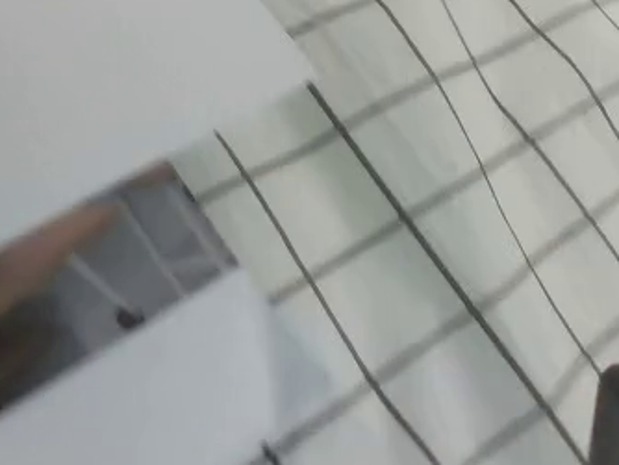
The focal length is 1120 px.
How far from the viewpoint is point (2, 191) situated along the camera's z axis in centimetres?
31.6

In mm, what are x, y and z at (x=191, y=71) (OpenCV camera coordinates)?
(-41, -56, 383)

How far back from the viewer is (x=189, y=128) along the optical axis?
371mm

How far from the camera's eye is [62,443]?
0.30 metres

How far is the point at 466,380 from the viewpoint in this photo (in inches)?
15.95

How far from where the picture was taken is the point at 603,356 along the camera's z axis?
1.478 feet

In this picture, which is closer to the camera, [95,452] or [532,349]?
[95,452]

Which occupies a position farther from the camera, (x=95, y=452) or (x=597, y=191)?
(x=597, y=191)

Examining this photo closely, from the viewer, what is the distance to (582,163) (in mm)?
505

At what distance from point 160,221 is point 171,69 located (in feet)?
0.18

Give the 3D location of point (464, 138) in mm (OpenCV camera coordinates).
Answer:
(64, -40, 470)

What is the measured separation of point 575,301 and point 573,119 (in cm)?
10.0

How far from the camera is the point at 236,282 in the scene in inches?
14.34

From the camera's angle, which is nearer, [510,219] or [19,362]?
[19,362]

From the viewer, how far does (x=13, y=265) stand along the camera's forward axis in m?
0.32

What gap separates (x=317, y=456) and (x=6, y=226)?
0.402ft

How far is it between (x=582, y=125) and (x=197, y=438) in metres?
0.27

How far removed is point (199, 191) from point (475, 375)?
0.12 metres

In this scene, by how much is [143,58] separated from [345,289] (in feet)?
0.35

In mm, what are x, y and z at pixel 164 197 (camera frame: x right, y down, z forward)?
(-48, -11, 365)

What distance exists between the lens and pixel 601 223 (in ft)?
1.61
